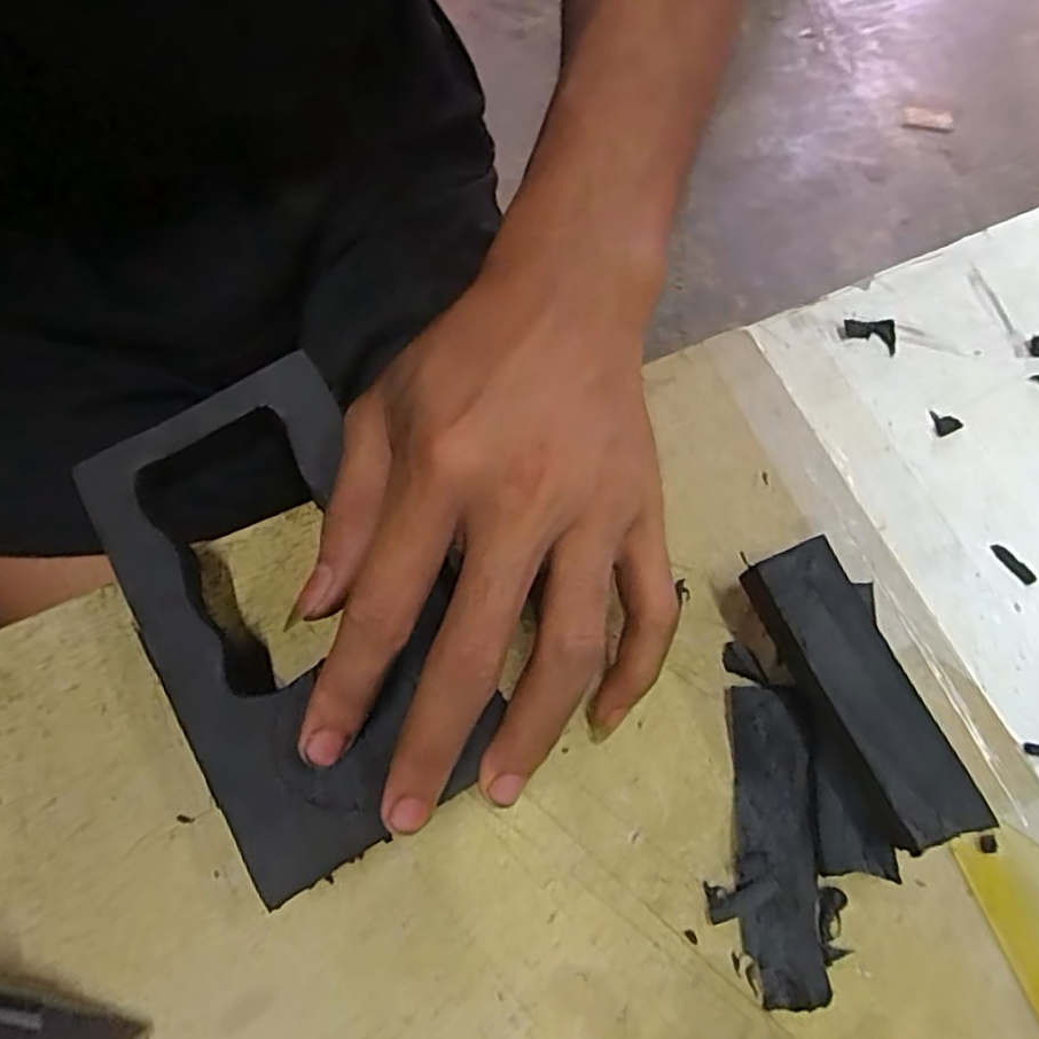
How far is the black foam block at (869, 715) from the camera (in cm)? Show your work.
Endpoints: (776, 553), (947, 842)
Real size ≈ 9.5 cm
Size in pixels = sqrt((947 - 776)^2 + (842 - 553)^2) = 336 px
Focal length ≈ 700 px
Depth = focal length * real size / size in pixels = 700 * 9.5 / 336 = 19.8 cm
